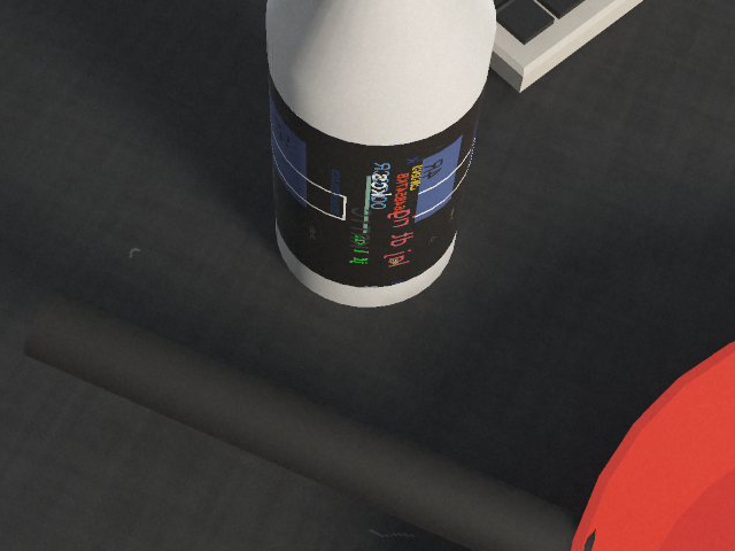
Comparing point [589, 29] and point [379, 39], the more distant object is point [589, 29].
When point [278, 85] and point [155, 316] are compared by camera distance, the farther is point [155, 316].
In camera coordinates, point [512, 475] has a depth of 434 mm.
The distance between the lens and point [116, 518] is 422 mm.
